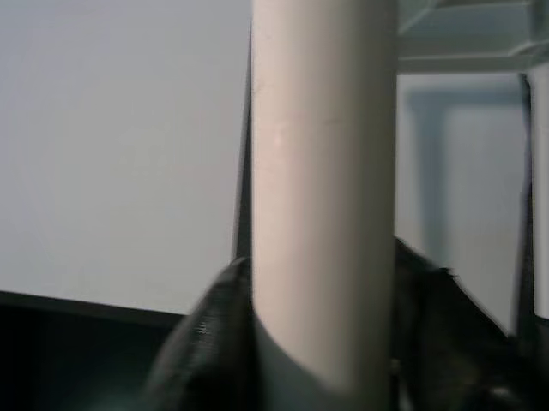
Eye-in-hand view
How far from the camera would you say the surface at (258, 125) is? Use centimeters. 7 centimeters.
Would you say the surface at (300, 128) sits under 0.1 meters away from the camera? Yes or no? Yes.
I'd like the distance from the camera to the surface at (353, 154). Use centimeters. 6 centimeters.
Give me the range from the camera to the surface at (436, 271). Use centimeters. 7 centimeters.
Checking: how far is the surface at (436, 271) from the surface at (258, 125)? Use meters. 0.05 meters.
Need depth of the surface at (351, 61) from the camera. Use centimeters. 6 centimeters.
